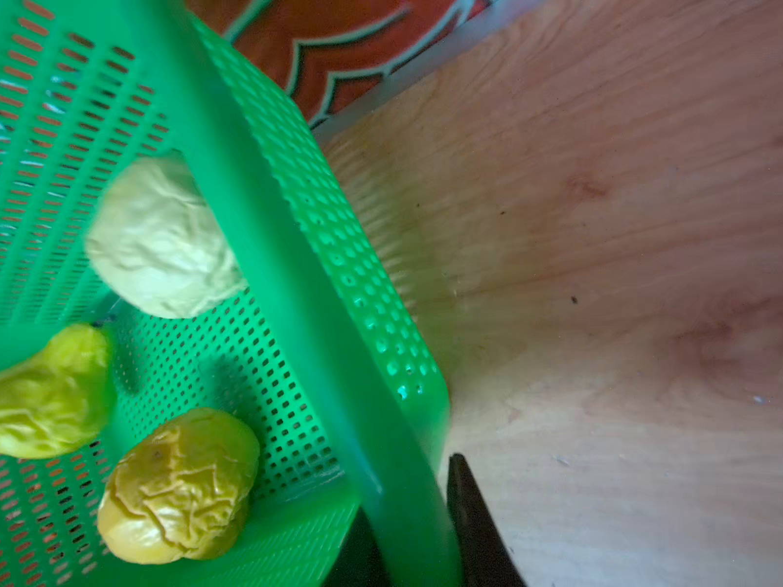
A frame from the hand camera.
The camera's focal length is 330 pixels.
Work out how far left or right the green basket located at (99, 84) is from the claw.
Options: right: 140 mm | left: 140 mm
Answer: left: 140 mm
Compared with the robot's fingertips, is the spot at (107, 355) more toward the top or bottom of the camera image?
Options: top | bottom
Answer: top
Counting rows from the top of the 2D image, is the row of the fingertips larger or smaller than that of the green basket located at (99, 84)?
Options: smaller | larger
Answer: larger
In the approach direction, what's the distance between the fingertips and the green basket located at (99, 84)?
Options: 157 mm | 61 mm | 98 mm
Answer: 98 mm
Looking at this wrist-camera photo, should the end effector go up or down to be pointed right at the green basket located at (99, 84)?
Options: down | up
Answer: up
